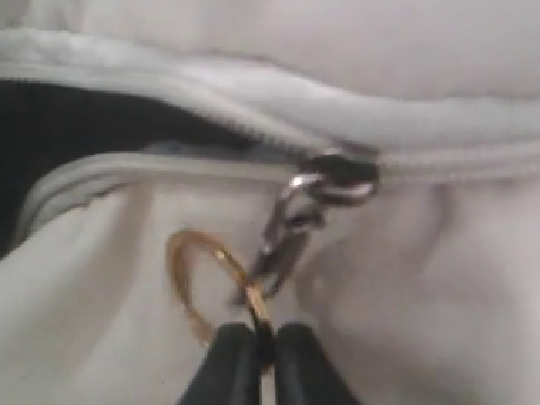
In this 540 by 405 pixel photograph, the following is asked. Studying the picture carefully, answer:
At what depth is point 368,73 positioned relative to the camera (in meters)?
0.094

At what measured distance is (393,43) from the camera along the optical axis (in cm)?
9.2

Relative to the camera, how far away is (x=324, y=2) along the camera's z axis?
94 millimetres

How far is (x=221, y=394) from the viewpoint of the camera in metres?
0.093

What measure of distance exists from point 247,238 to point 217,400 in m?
0.035

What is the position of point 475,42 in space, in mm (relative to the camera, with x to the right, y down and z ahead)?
(26, -20, 89)

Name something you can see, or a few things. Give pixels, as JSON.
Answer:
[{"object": "gold ring", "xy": [208, 283]}, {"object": "zipper slider", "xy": [338, 178]}]

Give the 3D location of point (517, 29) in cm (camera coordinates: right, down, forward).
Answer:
(3.0, -2.1, 8.8)

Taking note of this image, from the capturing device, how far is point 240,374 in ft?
0.323

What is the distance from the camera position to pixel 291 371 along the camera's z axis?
99mm

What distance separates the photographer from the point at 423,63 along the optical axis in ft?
0.301

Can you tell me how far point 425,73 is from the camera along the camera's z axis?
92 millimetres
